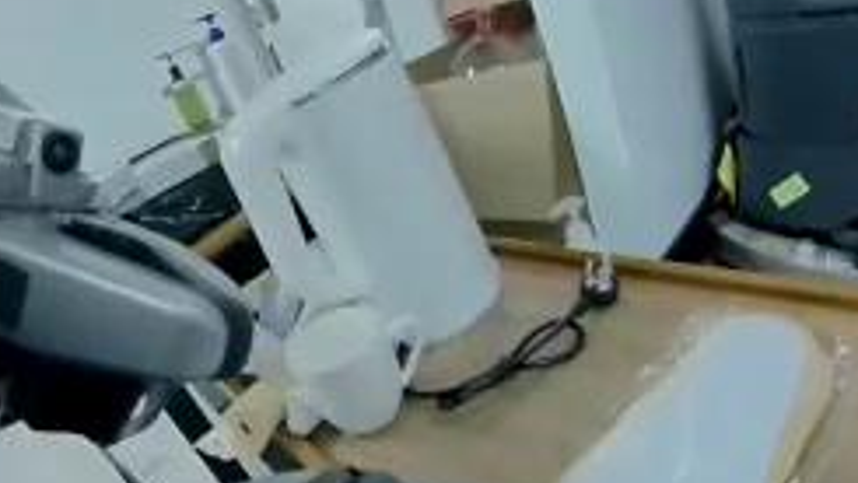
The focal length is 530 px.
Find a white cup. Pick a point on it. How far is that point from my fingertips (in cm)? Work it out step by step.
Where the fingertips would meet: pixel (342, 473), depth ≈ 10.7 cm
White cup: pixel (348, 365), depth ≈ 38.2 cm
Forward = object depth − fingertip depth = 38.2 − 10.7 = 27.5 cm
Right of the fingertips ≈ -1.3 cm
Down from the fingertips ≈ 5.1 cm
Straight-line distance = √(forward² + right² + down²) = √(27.5² + (-1.3)² + 5.1²) = 28.0 cm
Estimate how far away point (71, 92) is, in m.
2.676
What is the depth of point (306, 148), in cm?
39.6
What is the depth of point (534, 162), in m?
0.830
